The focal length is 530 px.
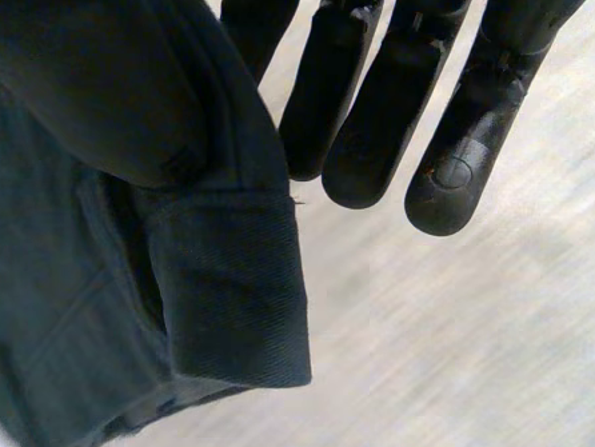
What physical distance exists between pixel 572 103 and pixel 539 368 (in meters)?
0.28

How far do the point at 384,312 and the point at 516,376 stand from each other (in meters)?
0.14

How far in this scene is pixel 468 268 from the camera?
541mm

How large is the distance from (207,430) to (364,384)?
0.547 ft

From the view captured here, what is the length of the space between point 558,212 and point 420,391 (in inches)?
9.03

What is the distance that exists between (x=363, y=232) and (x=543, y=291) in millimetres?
187

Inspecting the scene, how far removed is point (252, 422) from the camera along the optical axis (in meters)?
0.53

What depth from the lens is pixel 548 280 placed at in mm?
530

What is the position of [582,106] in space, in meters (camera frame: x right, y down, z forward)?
(0.302, -0.125, 0.564)

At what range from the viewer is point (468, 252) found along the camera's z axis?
544 mm

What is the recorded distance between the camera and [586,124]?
1.836 ft

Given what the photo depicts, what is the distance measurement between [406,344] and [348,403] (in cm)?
8.2

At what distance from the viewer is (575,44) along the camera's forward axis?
579 millimetres

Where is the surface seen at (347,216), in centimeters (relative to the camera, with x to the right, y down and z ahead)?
(5.3, -0.7, 56.5)

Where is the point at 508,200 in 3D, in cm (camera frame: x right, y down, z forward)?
(21.9, -2.4, 55.1)

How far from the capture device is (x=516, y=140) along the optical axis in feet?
1.85

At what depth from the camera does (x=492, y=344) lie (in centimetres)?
52.4

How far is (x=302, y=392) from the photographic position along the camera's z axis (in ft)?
1.74
